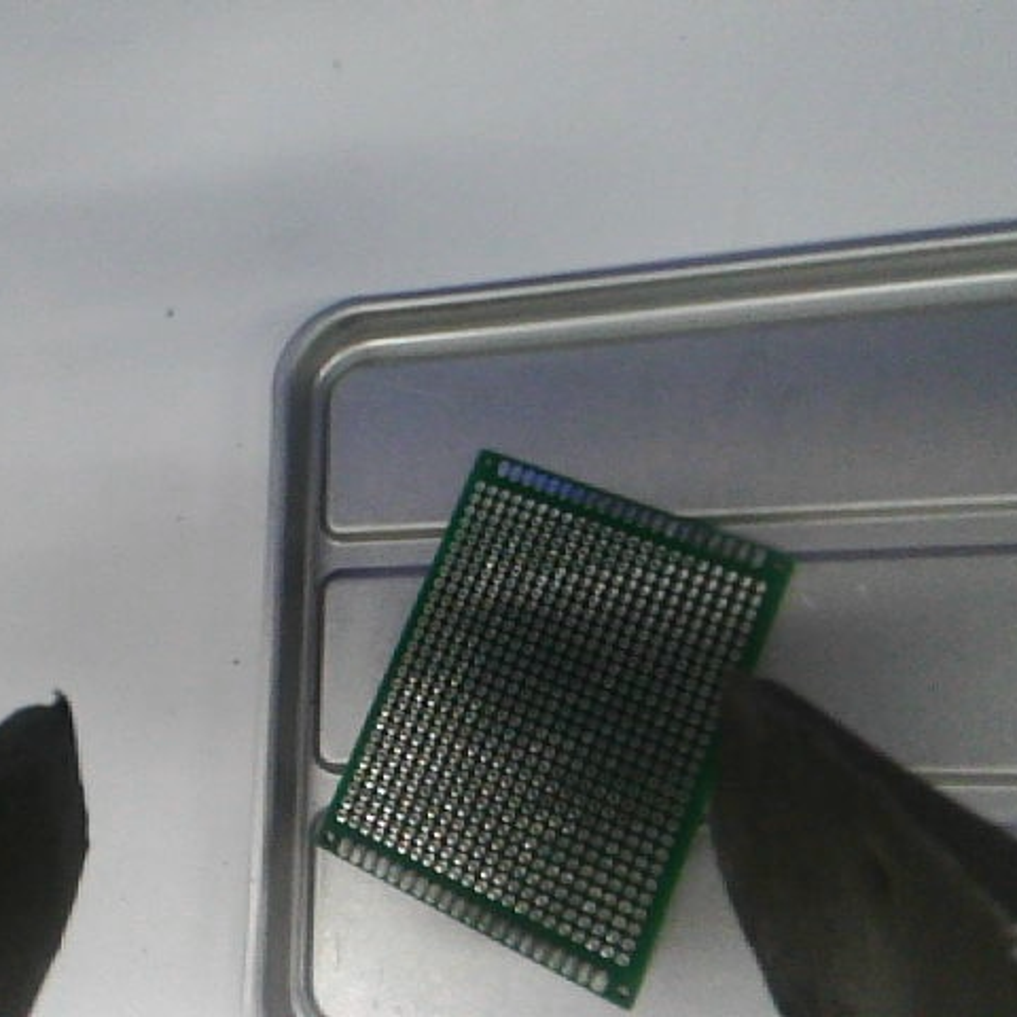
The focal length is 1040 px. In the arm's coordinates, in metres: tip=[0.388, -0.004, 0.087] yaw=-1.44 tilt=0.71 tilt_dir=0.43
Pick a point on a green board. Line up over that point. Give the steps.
Green board: at (526, 782)
Going straight down, the gripper lands at: (511, 791)
Offset right in the picture ≈ 0.003 m
Offset up in the picture ≈ 0.002 m
Picture right, in the arm's axes = (cos(yaw), sin(yaw)) = (cos(-1.44), sin(-1.44)) = (0.130, -0.991)
Picture up, in the arm's axes = (-sin(yaw), cos(yaw)) = (0.991, 0.130)
Move = offset right · picture right + offset up · picture up = 0.003 · (0.130, -0.991) + 0.002 · (0.991, 0.130) = (0.002, -0.003) m
New position = tip + move = (0.388, -0.004) + (0.002, -0.003) = (0.390, -0.007) m
Length of the move = √(0.002² + (-0.003)²) = 0.004 m
Lined up already (within 0.02 m)? 0.004 < 0.02, so yes
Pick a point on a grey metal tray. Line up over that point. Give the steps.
Grey metal tray: at (846, 403)
Going straight down, the gripper lands at: (511, 791)
Offset right in the picture ≈ 0.065 m
Offset up in the picture ≈ 0.066 m
Picture right, in the arm's axes = (cos(yaw), sin(yaw)) = (cos(-1.44), sin(-1.44)) = (0.130, -0.991)
Picture up, in the arm's axes = (-sin(yaw), cos(yaw)) = (0.991, 0.130)
Move = offset right · picture right + offset up · picture up = 0.065 · (0.130, -0.991) + 0.066 · (0.991, 0.130) = (0.074, -0.056) m
New position = tip + move = (0.388, -0.004) + (0.074, -0.056) = (0.462, -0.060) m
Length of the move = √(0.074² + (-0.056)²) = 0.093 m
Lined up already (within 0.02 m)? 0.093 ≥ 0.02, so no
